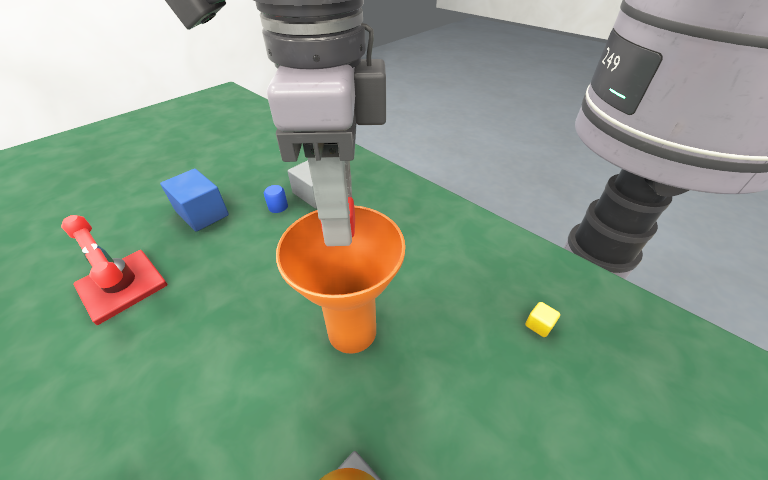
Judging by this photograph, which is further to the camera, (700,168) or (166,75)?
(166,75)

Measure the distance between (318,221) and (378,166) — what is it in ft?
1.18

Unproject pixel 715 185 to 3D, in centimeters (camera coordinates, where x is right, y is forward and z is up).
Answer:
(51.0, 53.2, 8.4)

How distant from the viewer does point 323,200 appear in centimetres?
27.6

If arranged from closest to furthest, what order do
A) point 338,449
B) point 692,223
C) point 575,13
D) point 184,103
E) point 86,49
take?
1. point 338,449
2. point 184,103
3. point 692,223
4. point 86,49
5. point 575,13

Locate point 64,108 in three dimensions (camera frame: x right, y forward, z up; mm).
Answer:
(-1731, 1875, 712)

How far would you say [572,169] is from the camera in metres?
2.05

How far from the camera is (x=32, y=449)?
34.0 centimetres

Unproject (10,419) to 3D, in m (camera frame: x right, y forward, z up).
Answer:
(-0.388, 0.359, -0.186)

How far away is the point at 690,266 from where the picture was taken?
150.5 cm

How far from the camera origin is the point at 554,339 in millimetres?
422

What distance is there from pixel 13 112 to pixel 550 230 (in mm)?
2738

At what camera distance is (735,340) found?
0.42 metres

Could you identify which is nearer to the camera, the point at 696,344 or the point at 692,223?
the point at 696,344

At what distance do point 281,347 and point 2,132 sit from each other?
7.688ft

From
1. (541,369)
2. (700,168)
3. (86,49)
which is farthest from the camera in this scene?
(86,49)

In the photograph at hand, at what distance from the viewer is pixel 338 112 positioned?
0.20 metres

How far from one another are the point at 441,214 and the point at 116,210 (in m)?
0.56

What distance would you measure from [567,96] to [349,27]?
3176 mm

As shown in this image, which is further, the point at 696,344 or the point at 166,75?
the point at 166,75

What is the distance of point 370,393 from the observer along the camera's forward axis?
377mm

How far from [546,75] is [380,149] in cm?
197.3

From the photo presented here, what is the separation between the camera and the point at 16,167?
2.296ft
